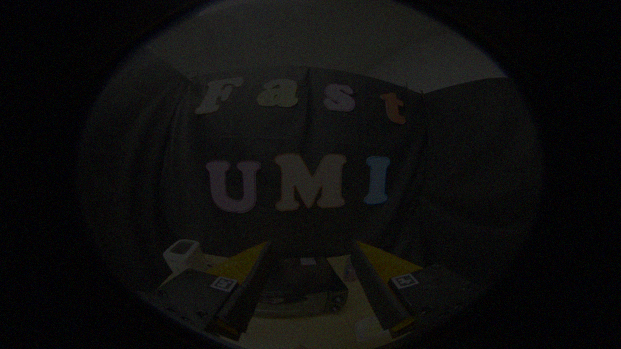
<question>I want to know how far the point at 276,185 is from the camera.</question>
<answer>0.748 meters</answer>
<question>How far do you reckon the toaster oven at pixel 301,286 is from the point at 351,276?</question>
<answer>0.332 meters</answer>
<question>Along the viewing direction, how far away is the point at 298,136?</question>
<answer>0.752 meters</answer>
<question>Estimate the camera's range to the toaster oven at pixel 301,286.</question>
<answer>0.335 meters</answer>
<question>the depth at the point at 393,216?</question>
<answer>0.877 meters</answer>
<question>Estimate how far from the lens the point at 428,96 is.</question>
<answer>0.824 meters</answer>
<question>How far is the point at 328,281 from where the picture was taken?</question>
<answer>0.358 meters</answer>
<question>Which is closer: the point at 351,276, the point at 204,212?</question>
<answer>the point at 351,276</answer>
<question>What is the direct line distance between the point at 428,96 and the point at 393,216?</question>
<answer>1.099 meters</answer>
